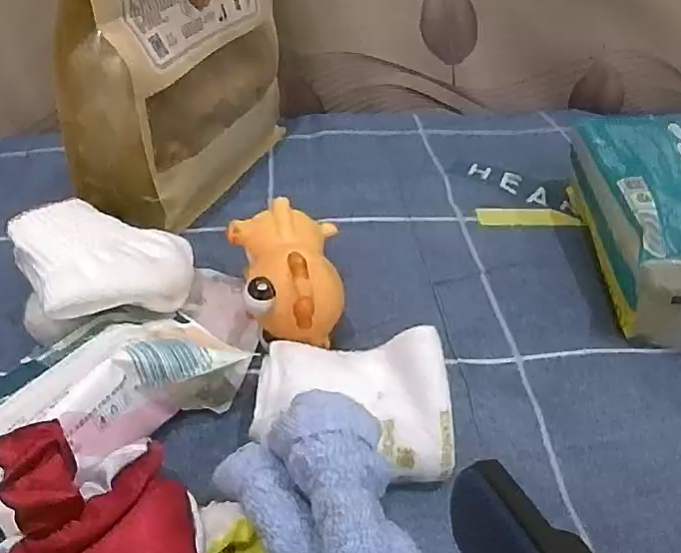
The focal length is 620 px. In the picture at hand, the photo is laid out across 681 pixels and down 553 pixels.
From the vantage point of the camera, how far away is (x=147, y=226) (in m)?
0.37

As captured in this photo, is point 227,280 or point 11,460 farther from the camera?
point 227,280

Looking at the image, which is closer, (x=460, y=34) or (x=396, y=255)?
(x=396, y=255)

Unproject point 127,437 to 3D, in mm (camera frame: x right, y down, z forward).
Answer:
(-84, 66, 231)

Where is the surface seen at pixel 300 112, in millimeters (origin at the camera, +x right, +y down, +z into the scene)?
(-32, -142, 521)

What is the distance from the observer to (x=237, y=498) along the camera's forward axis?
195 millimetres

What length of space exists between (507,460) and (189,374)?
14.3 centimetres

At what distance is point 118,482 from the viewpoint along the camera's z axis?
0.17 metres

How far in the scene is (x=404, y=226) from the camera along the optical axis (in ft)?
1.28

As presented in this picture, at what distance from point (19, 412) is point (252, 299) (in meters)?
0.11

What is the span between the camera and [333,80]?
50.9 centimetres

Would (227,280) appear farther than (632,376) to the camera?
Yes

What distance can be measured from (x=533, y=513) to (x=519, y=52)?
0.49 meters

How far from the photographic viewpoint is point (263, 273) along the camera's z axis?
280 millimetres

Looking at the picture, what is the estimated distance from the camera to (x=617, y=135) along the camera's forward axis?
14.59 inches

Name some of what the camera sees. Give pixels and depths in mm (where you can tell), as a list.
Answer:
- tan snack pouch [168,29]: 337 mm
- rolled white sock [98,269]: 257 mm
- orange plastic toy animal [293,274]: 271 mm
- folded white cloth [361,389]

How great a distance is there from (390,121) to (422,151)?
2.19 inches

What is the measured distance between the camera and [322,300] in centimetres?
27.4
